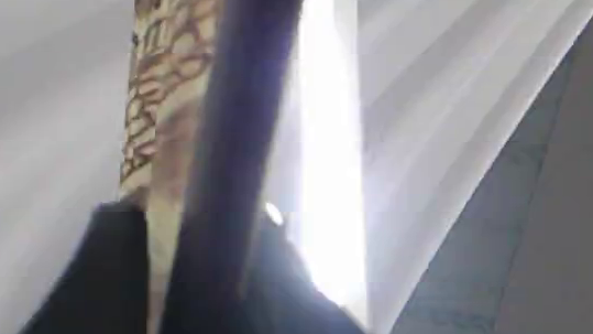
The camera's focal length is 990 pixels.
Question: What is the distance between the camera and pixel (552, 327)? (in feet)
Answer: 12.9

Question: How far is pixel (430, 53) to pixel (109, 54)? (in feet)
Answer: 1.3

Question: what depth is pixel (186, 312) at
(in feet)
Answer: 0.3

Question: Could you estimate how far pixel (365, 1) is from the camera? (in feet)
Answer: 4.1

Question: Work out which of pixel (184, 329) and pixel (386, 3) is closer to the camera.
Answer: pixel (184, 329)

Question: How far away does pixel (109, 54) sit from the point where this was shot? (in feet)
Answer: 4.1

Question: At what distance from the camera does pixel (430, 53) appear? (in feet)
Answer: 4.2

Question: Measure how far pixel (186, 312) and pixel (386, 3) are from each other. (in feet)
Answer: 3.9

